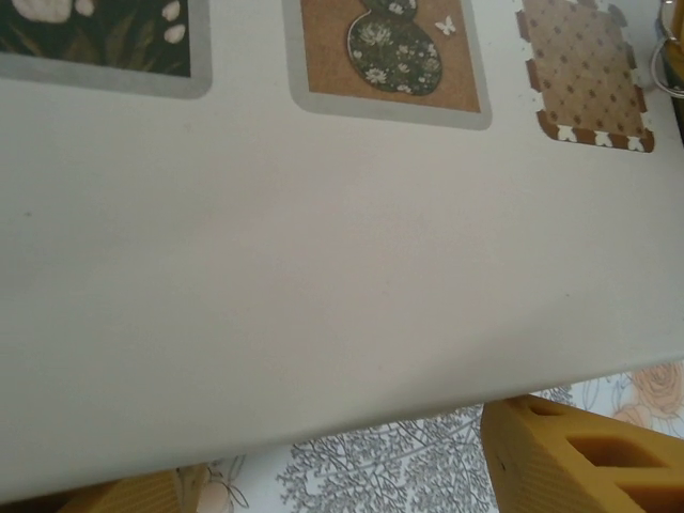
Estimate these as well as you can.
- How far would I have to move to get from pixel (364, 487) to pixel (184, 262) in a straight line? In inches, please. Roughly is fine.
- about 5 inches
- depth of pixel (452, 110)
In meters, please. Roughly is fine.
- about 0.08 meters
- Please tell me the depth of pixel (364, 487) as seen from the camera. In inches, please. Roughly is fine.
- about 6 inches
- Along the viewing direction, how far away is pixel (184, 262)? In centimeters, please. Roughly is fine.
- about 6 centimeters
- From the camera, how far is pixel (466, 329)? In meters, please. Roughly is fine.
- about 0.07 meters
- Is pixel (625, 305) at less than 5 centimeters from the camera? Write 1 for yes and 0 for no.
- 0
